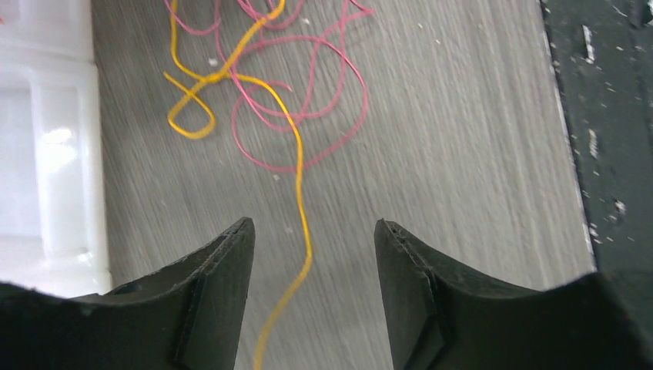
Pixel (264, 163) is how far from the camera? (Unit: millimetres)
209 mm
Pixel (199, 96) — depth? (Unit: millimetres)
208 mm
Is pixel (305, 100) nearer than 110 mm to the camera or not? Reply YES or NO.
NO
